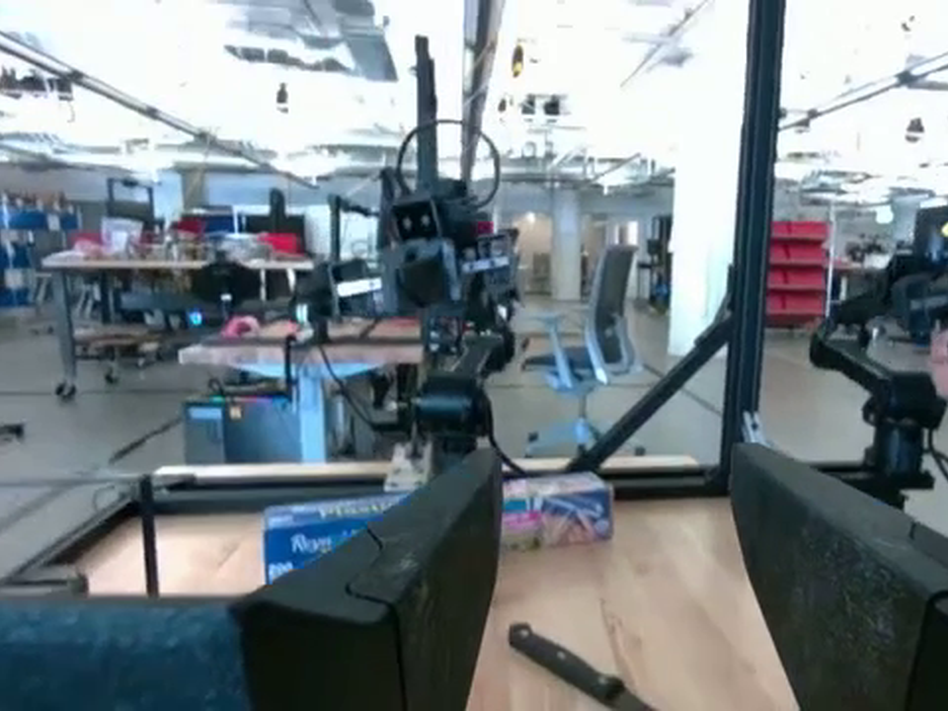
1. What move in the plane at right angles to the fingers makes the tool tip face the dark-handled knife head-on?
2.6 cm left, 30.8 cm down
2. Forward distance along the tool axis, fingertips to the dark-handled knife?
roughly 27.4 cm
